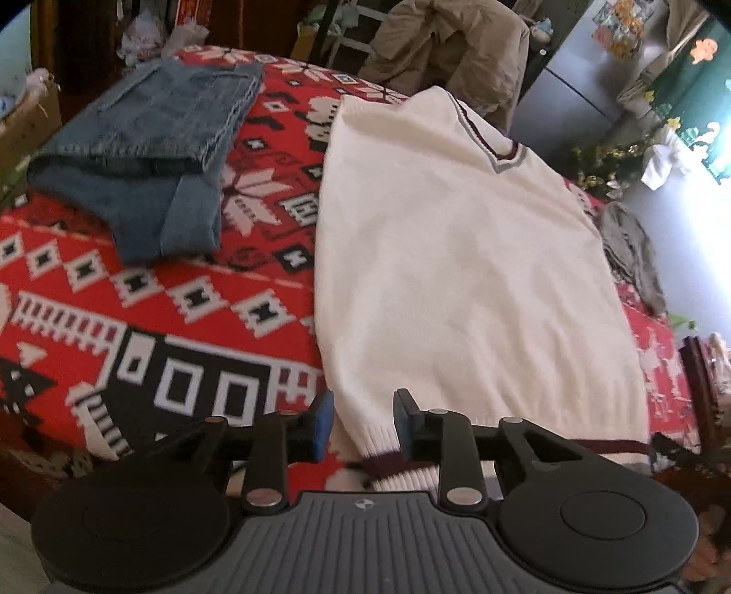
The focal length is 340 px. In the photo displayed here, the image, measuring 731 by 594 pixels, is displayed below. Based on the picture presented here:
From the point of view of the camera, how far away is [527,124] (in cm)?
133.8

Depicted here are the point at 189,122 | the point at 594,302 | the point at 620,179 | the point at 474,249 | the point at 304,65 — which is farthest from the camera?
the point at 620,179

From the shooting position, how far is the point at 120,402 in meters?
0.15

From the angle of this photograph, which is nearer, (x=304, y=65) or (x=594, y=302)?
(x=594, y=302)

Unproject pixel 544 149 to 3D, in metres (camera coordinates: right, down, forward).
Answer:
(0.923, -0.877, 1.421)

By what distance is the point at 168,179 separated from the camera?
8.11 inches

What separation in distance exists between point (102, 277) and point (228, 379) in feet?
0.37

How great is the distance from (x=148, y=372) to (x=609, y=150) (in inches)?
70.25

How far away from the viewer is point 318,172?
0.29 metres

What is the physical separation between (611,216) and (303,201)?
0.56 meters

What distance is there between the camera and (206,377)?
17.4 cm

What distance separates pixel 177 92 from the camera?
0.793 feet

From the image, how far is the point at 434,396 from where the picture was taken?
0.704ft

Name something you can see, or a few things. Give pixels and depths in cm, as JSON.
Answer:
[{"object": "cream sweater", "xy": [457, 255], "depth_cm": 28.8}, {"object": "red patterned blanket", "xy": [151, 320], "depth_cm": 17.6}, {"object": "grey cabinet", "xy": [570, 100], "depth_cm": 115.8}]

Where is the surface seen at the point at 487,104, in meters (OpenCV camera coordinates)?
(0.393, -0.695, 0.892)

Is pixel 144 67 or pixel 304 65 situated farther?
pixel 304 65

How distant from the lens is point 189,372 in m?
0.17

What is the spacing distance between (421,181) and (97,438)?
0.34m
